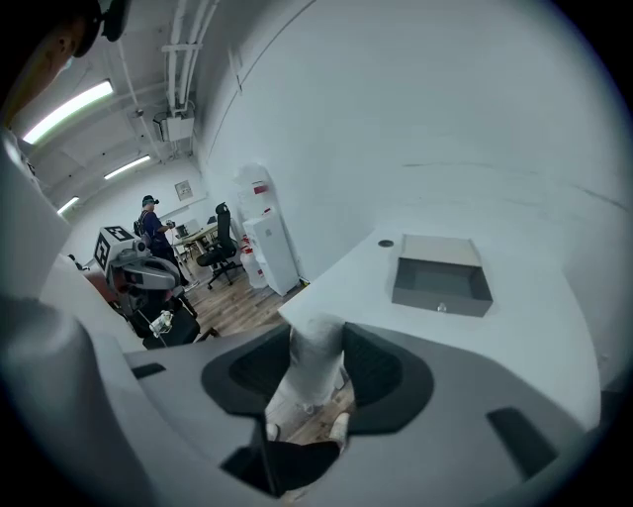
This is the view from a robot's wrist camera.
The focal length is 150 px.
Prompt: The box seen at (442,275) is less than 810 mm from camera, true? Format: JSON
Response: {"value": true}

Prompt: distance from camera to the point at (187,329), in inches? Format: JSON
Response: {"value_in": 27}

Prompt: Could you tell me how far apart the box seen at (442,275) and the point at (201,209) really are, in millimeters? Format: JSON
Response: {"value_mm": 4273}

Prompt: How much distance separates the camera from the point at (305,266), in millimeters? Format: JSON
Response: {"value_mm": 1352}

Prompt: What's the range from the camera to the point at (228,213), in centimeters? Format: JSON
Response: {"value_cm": 167}

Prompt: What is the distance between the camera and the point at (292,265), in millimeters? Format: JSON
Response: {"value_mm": 1425}

